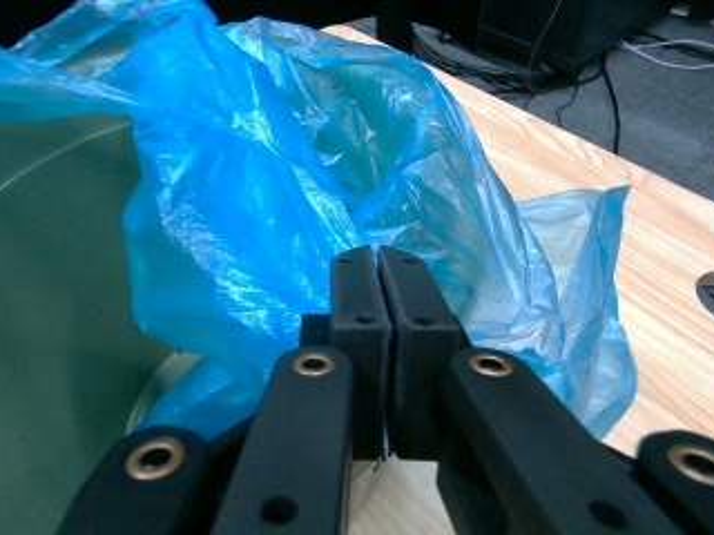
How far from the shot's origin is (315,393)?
2.57 inches

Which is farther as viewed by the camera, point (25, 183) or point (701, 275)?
point (701, 275)

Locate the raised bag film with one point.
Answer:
(277,168)

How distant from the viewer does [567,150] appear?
468 millimetres

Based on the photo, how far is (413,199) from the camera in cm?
15.8

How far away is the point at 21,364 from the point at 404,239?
0.205 metres

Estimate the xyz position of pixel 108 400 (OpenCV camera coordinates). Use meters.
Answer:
(-0.157, 0.084, 0.295)

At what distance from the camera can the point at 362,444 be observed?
0.082m

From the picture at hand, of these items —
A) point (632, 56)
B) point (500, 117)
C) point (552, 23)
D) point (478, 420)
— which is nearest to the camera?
point (478, 420)

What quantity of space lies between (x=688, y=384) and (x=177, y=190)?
328mm

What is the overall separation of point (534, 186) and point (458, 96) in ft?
0.508

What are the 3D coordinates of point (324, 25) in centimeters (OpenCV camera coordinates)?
(-10.6, -78.4, 156.0)

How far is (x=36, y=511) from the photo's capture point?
9.44 inches

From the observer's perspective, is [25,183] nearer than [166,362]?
Yes

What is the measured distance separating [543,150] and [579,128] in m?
1.159

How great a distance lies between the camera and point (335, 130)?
0.178m

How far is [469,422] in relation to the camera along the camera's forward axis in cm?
6.4

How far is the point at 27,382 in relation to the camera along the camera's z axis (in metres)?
0.234
